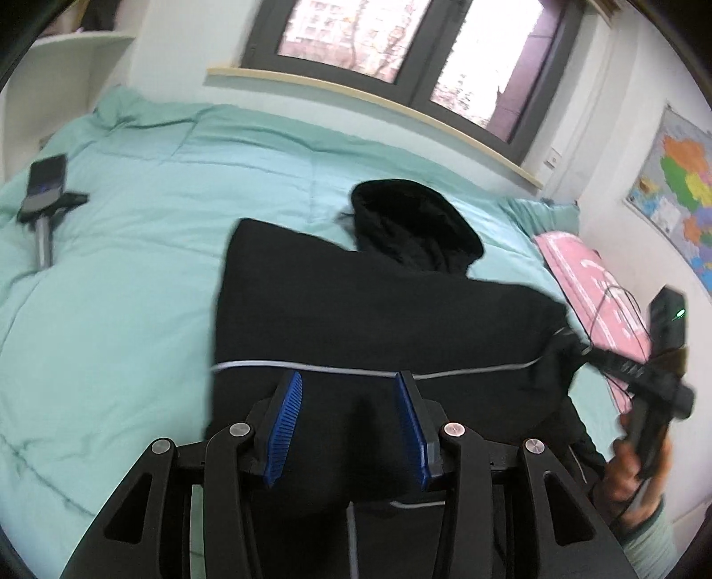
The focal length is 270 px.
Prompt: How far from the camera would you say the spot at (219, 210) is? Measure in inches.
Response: Roughly 15.7 in

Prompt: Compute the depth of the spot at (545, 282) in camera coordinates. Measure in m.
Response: Roughly 0.701 m

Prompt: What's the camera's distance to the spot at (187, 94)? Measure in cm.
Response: Roughly 57.4 cm

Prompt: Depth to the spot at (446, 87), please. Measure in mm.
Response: Roughly 763 mm

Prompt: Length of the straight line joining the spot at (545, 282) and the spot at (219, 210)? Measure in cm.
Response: Roughly 88.2 cm

